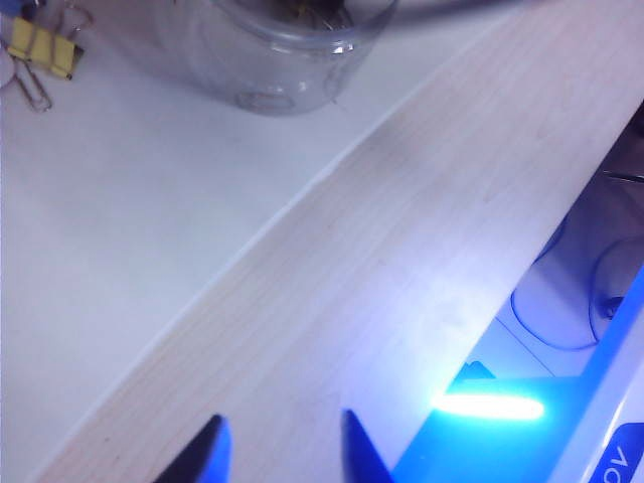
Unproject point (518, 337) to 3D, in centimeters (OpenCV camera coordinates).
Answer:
(48.9, 24.7, 119.2)

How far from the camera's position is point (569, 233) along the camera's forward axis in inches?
51.29

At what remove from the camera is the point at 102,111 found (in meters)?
0.209

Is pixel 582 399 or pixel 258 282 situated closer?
pixel 258 282

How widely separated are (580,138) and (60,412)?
40.7 centimetres

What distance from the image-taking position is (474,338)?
12.47 inches

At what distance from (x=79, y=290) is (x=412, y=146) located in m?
0.230

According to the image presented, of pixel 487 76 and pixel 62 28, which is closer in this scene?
pixel 62 28

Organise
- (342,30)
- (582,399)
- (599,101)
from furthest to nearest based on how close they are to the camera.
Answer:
1. (599,101)
2. (582,399)
3. (342,30)

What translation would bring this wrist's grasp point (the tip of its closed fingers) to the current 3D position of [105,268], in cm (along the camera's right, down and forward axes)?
(-8.8, -2.7, 10.4)

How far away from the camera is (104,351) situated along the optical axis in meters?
0.193

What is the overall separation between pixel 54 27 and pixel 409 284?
0.240m

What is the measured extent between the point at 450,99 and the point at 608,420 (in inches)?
10.09

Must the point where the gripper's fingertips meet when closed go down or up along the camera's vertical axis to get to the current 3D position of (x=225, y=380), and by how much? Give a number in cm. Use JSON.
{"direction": "down", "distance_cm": 4.1}

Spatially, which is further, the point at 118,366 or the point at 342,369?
the point at 342,369

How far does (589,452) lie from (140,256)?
31.1cm

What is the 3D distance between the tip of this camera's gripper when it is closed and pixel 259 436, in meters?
0.184

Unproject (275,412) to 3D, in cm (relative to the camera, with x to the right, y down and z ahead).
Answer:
(-3.2, 9.8, 26.6)

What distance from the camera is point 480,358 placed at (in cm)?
114.6

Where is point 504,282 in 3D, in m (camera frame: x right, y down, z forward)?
(0.127, 0.029, 0.333)

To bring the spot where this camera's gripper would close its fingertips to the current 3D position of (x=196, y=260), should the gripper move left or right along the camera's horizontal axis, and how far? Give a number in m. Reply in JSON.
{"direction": "left", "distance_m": 0.052}

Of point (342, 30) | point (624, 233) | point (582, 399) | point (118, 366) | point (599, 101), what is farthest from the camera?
point (624, 233)

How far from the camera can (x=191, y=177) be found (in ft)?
0.710

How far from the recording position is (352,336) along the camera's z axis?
28.8 cm

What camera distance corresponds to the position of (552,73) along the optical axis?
1.268 ft

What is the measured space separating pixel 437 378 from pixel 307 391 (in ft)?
0.291

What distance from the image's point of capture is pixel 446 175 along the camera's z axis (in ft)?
1.093
